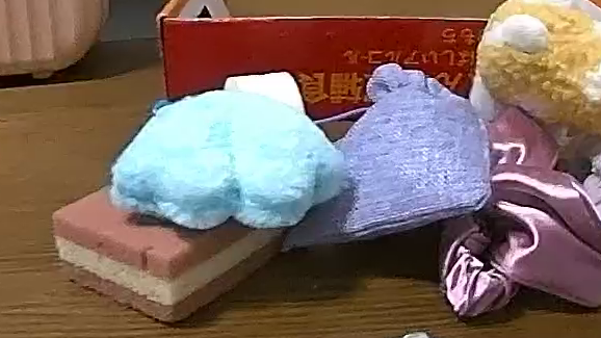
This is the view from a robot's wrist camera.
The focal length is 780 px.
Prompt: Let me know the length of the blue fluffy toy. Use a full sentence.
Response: At full length, the blue fluffy toy measures close to 9.1 cm.

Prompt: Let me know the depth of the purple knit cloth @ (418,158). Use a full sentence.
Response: From the lens, the purple knit cloth @ (418,158) is about 32.2 cm away.

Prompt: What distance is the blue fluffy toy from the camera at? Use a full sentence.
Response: The distance between the lens and the blue fluffy toy is 30.2 cm.

